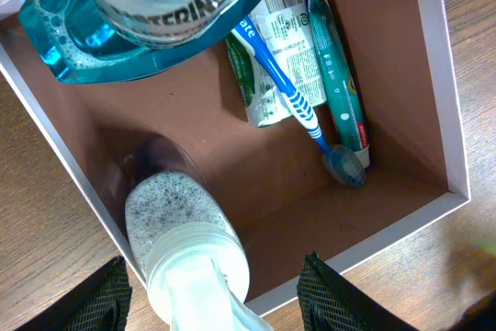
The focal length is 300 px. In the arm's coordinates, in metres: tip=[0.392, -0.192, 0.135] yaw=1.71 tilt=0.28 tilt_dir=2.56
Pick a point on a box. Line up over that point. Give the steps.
Box: at (296, 215)
Going straight down, the gripper lands at: (181, 163)
Error right in the picture ≈ 0.094 m
Error up in the picture ≈ -0.045 m
Picture right, in the arm's axes = (cos(yaw), sin(yaw)) = (cos(1.71), sin(1.71)) = (-0.139, 0.990)
Picture up, in the arm's axes = (-sin(yaw), cos(yaw)) = (-0.990, -0.139)
Move = error right * picture right + error up * picture up = 0.094 * (-0.139, 0.990) + (-0.045) * (-0.990, -0.139) = (0.031, 0.099) m
Goal = tip + move = (0.392, -0.192) + (0.031, 0.099) = (0.423, -0.093) m
Distance to move = sqrt(0.031^2 + 0.099^2) = 0.104 m
Already lined up (within 0.02 m)? 0.104 >= 0.02, so no
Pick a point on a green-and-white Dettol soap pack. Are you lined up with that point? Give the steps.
Green-and-white Dettol soap pack: at (280, 17)
Going straight down, the gripper lands at: (181, 163)
Error right in the picture ≈ 0.061 m
Error up in the picture ≈ 0.101 m
Picture right, in the arm's axes = (cos(yaw), sin(yaw)) = (cos(1.71), sin(1.71)) = (-0.139, 0.990)
Picture up, in the arm's axes = (-sin(yaw), cos(yaw)) = (-0.990, -0.139)
Move = error right * picture right + error up * picture up = 0.061 * (-0.139, 0.990) + 0.101 * (-0.990, -0.139) = (-0.108, 0.046) m
Goal = tip + move = (0.392, -0.192) + (-0.108, 0.046) = (0.284, -0.146) m
Distance to move = sqrt((-0.108)^2 + 0.046^2) = 0.117 m
Lined up (within 0.02 m)? 0.117 >= 0.02, so no
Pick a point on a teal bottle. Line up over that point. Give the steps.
Teal bottle: at (94, 38)
Going straight down, the gripper lands at: (181, 163)
Error right in the picture ≈ -0.032 m
Error up in the picture ≈ 0.069 m
Picture right, in the arm's axes = (cos(yaw), sin(yaw)) = (cos(1.71), sin(1.71)) = (-0.139, 0.990)
Picture up, in the arm's axes = (-sin(yaw), cos(yaw)) = (-0.990, -0.139)
Move = error right * picture right + error up * picture up = -0.032 * (-0.139, 0.990) + 0.069 * (-0.990, -0.139) = (-0.064, -0.041) m
Goal = tip + move = (0.392, -0.192) + (-0.064, -0.041) = (0.328, -0.233) m
Distance to move = sqrt((-0.064)^2 + (-0.041)^2) = 0.076 m
Already lined up (within 0.02 m)? 0.076 >= 0.02, so no
